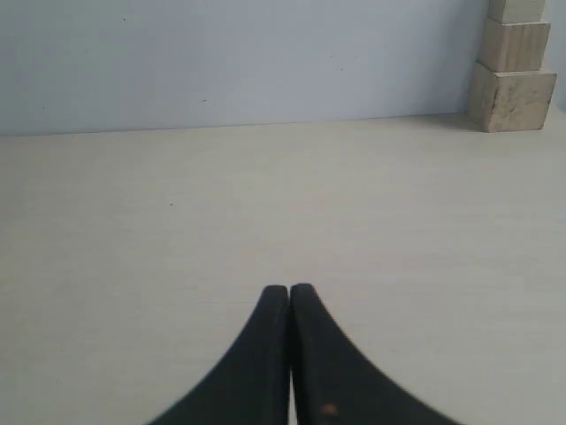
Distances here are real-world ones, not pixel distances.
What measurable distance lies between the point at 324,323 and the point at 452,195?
0.436m

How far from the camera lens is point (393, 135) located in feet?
2.054

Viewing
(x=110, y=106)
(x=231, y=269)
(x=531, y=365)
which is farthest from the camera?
(x=110, y=106)

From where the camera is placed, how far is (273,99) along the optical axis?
653 millimetres

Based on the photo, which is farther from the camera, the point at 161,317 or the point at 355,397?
the point at 161,317

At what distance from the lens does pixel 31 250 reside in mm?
436

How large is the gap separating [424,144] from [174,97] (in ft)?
1.197

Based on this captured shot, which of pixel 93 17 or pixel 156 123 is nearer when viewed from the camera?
pixel 93 17

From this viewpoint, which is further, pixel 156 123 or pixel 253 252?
pixel 156 123

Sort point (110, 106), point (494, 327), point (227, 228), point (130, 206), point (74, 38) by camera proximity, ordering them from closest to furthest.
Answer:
point (494, 327) < point (227, 228) < point (130, 206) < point (74, 38) < point (110, 106)

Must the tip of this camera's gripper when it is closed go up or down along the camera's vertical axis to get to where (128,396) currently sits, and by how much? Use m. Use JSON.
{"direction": "down", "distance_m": 0.103}

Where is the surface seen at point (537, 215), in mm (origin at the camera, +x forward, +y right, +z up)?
(451, 262, -21)

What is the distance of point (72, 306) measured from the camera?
37.0 cm

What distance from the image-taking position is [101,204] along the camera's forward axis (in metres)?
0.501

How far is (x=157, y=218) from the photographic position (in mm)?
475

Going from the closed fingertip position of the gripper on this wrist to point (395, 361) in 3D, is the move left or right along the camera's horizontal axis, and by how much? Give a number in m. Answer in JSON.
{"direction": "right", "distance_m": 0.080}

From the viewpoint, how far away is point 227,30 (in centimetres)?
59.6

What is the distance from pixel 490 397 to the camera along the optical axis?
0.286m

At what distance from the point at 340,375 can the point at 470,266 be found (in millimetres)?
356

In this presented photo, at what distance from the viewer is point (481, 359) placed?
311 millimetres

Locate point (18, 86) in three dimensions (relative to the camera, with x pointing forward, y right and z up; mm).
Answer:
(628, -376, 155)

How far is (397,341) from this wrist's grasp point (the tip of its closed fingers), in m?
0.235

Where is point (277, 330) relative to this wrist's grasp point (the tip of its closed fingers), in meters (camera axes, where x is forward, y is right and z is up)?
(-0.029, -0.002, 0.006)

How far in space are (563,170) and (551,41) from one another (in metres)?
0.214

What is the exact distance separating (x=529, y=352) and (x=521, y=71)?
1.366ft

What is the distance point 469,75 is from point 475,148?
131 mm

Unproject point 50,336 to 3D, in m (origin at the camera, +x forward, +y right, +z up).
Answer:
(0.345, -0.181, -0.111)
